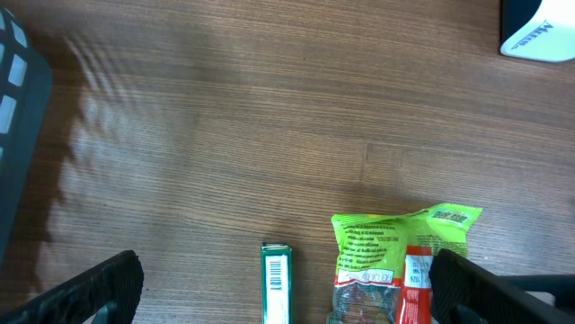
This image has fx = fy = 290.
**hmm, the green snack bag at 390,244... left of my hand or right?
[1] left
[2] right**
[2]

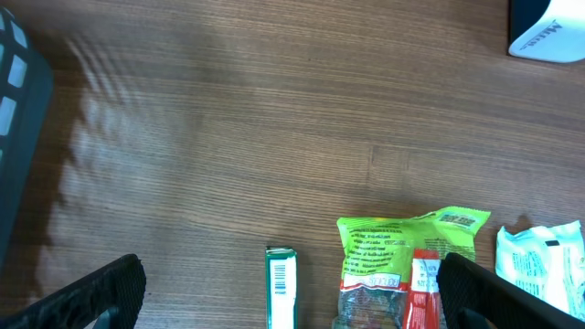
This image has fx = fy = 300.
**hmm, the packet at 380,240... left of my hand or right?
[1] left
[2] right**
[2]

